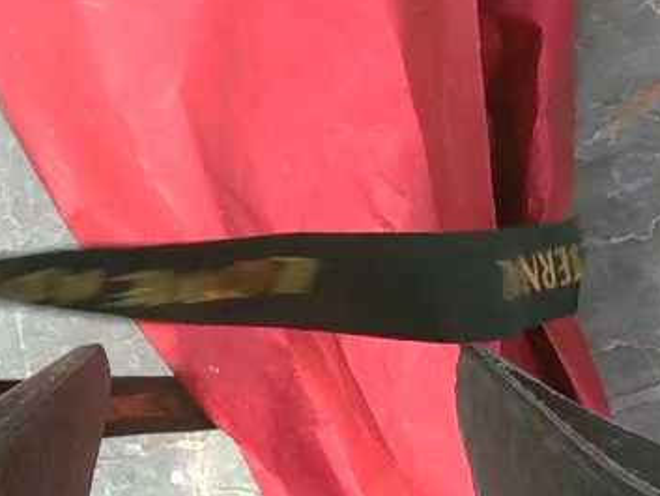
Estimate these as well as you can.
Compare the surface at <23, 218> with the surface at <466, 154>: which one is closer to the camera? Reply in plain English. Between the surface at <23, 218> and the surface at <466, 154>, the one that comes first in depth is the surface at <466, 154>.
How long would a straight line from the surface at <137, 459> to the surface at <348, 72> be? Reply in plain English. The 3D distance between the surface at <137, 459> and the surface at <348, 72> comes to 24.2 cm.
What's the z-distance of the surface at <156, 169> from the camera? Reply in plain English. Relative to the camera, the surface at <156, 169> sits at a depth of 25.3 cm.
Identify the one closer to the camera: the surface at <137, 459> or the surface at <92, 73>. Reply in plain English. Depth-wise, of the surface at <137, 459> and the surface at <92, 73>, the nearer is the surface at <92, 73>.
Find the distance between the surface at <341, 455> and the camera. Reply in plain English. Along the camera's viewing axis, the surface at <341, 455> is 23.4 cm out.
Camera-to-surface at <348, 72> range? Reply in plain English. Relative to the camera, the surface at <348, 72> sits at a depth of 20.3 cm.
